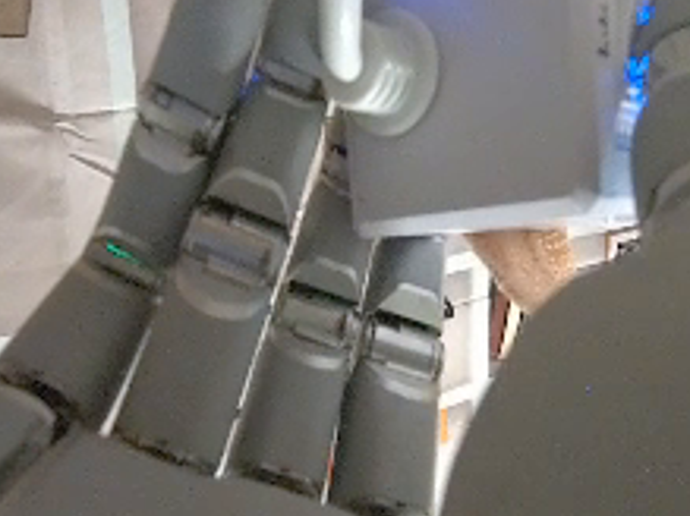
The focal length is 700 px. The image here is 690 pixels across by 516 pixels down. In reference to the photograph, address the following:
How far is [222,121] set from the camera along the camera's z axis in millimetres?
113

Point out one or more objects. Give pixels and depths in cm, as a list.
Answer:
- strip [527,29]: 10.9 cm

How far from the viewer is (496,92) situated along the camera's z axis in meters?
0.112

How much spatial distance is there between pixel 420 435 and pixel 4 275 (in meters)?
0.463

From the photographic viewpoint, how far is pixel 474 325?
2.494 feet

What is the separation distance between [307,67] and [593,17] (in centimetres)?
4.4

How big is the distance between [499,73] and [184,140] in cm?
5.0

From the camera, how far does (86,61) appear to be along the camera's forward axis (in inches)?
20.93

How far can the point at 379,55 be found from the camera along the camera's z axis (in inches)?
4.38

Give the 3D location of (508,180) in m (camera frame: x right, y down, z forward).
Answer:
(0.026, -0.011, 0.111)

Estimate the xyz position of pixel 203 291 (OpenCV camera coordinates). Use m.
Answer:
(-0.022, 0.005, 0.107)

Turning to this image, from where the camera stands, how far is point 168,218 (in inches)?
4.28

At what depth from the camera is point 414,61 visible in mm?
116

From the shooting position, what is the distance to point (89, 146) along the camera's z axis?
542 millimetres
